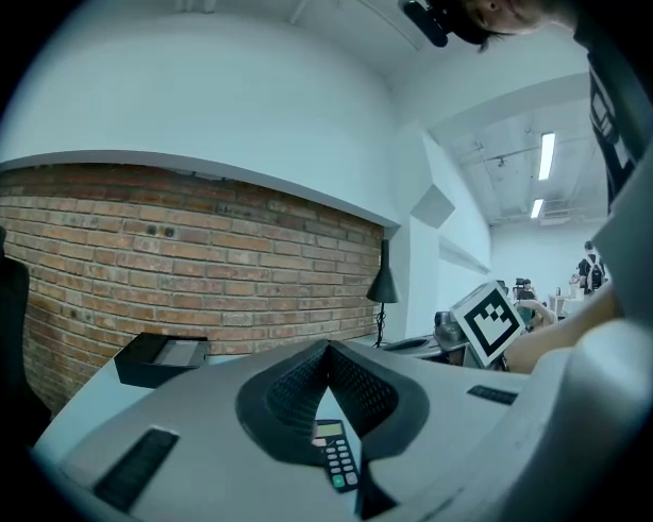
### How far does pixel 251,125 lie from the point of view of this shot? In centimetres, please.
Seen from the camera, pixel 251,125 lies at a depth of 44.7 cm.

### Please tell me the depth of pixel 433,251 as seen from the camera. In centimetres, please.
Seen from the camera, pixel 433,251 lies at a depth of 94.5 cm.

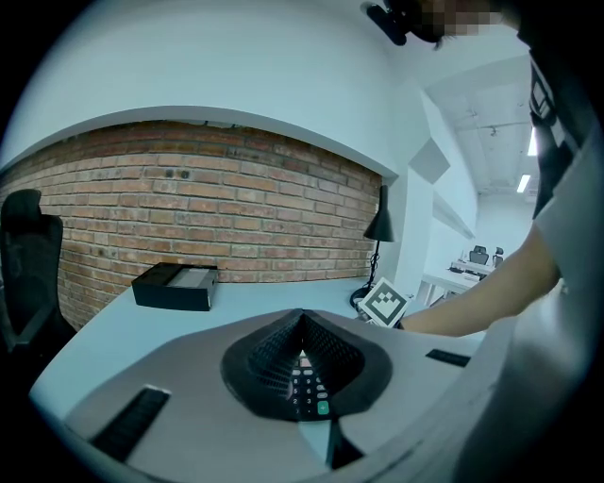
### How far does pixel 398,229 lie from the point of view of this shot? In centimetres, please.
Seen from the camera, pixel 398,229 lies at a depth of 72.4 cm.

### Please tell me the depth of pixel 206,248 as seen from the camera. In centimetres, please.
Seen from the camera, pixel 206,248 lies at a depth of 51.0 cm.

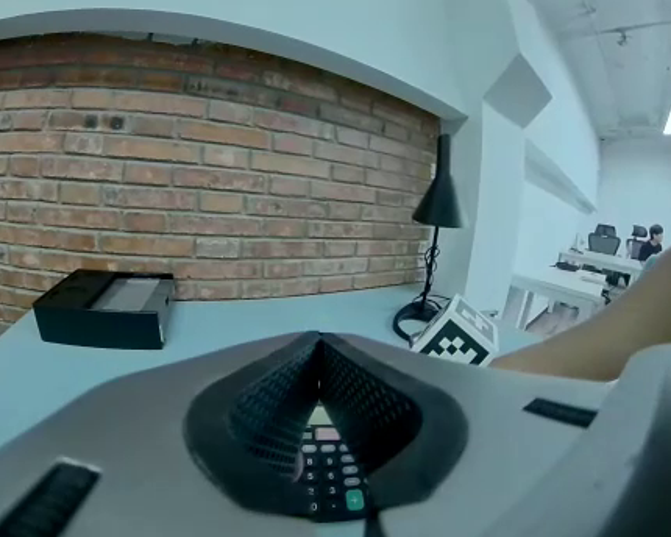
### How far does pixel 401,213 lie from the point of view of this shot? In centimetres, please.
Seen from the camera, pixel 401,213 lies at a depth of 81.3 cm.

### Please tell me the depth of pixel 170,331 as seen from the camera. In centimetres, please.
Seen from the camera, pixel 170,331 lies at a depth of 42.7 cm.

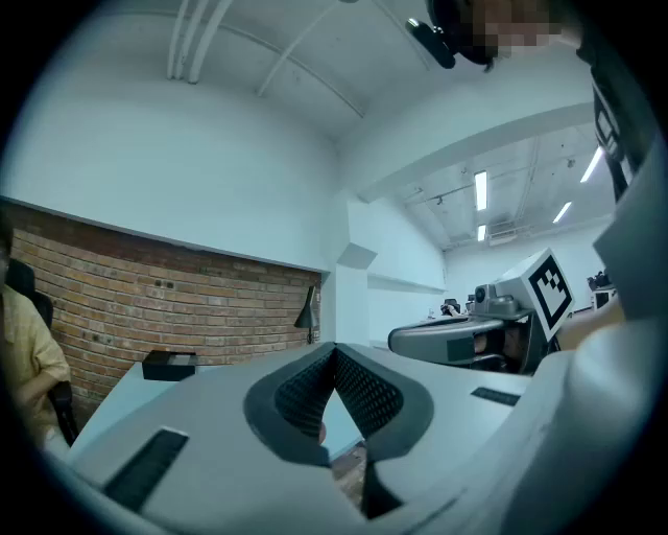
### How far does pixel 464,222 lie from the point of view of this shot? In centimetres, please.
Seen from the camera, pixel 464,222 lies at a depth of 368.6 cm.

### Please tell me the depth of pixel 323,334 as seen from the camera. In centimetres, please.
Seen from the camera, pixel 323,334 lies at a depth of 119.3 cm.

